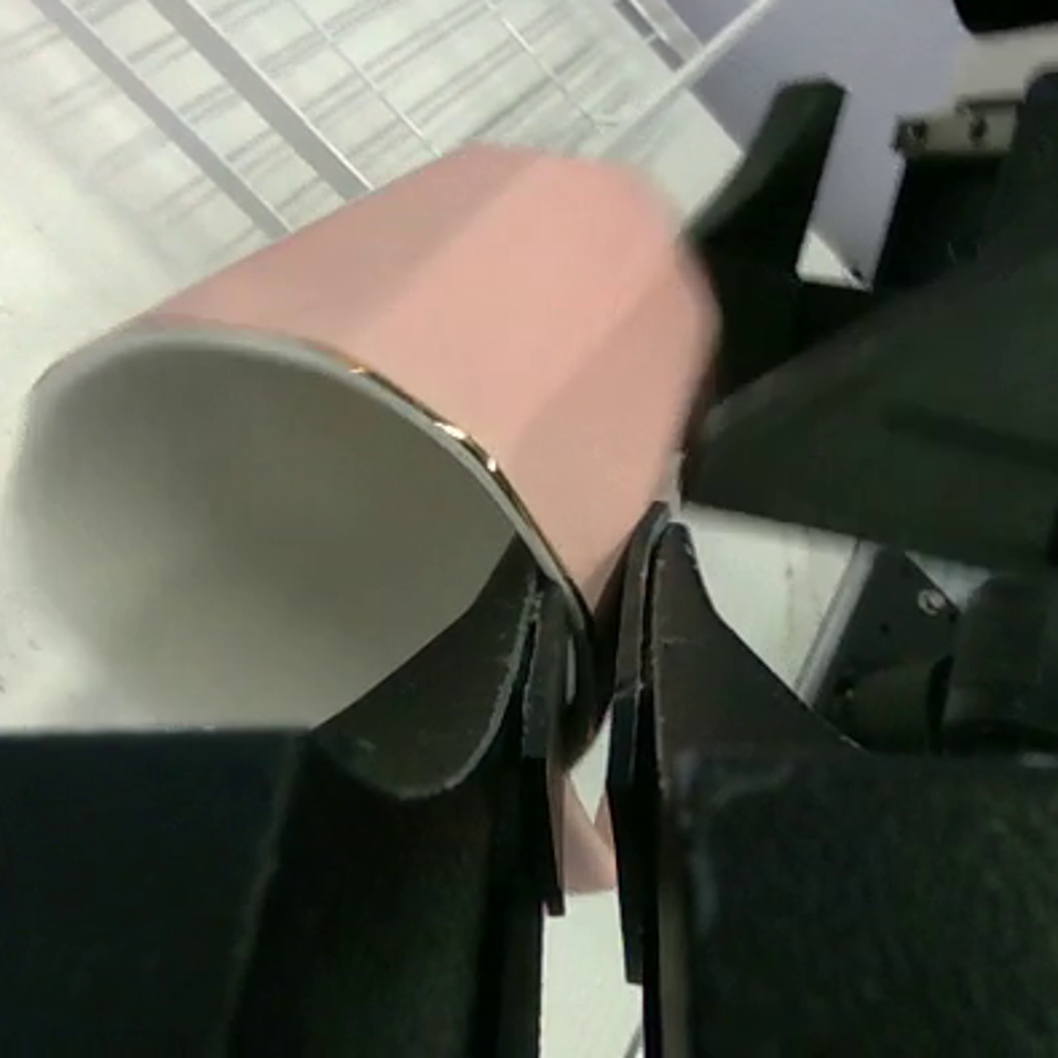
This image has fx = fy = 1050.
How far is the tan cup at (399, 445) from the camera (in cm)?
17.0
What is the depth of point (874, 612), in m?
0.554
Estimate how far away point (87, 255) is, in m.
0.382
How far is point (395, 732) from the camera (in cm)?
7.6
